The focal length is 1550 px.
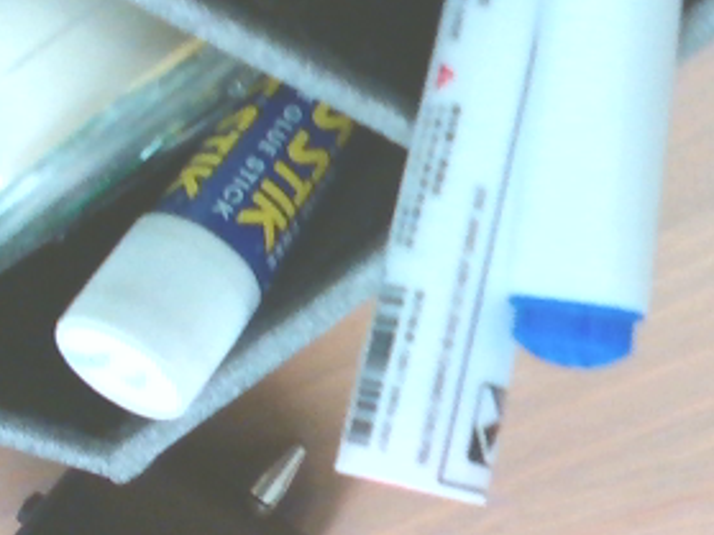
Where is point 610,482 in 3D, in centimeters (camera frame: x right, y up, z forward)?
(5.2, -4.4, 31.6)

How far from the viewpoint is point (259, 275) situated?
216 millimetres

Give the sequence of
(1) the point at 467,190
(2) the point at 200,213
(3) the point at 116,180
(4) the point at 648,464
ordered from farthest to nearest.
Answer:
(4) the point at 648,464, (2) the point at 200,213, (3) the point at 116,180, (1) the point at 467,190

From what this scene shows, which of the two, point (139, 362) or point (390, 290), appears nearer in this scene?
point (390, 290)

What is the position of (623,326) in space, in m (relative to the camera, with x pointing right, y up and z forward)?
(0.027, -0.006, 0.157)

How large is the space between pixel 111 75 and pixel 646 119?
0.194 feet

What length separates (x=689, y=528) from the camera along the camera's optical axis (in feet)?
1.041

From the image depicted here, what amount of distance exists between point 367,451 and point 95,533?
0.446ft

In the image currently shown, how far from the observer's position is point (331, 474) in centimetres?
33.9

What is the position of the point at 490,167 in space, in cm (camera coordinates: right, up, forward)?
(1.4, 1.1, 16.4)

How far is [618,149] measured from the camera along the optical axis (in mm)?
153

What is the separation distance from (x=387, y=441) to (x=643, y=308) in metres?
0.030

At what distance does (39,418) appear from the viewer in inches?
9.23

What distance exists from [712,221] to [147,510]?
11.7cm

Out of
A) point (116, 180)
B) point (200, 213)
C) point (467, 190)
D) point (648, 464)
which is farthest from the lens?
point (648, 464)

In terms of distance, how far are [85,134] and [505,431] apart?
0.526 feet

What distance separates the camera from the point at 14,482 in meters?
0.372

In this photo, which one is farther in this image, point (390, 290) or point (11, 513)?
point (11, 513)

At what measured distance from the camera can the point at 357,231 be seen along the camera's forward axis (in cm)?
20.6

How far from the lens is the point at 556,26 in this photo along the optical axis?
0.514ft

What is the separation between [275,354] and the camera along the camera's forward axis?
8.47 inches

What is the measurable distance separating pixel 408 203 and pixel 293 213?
0.054 m
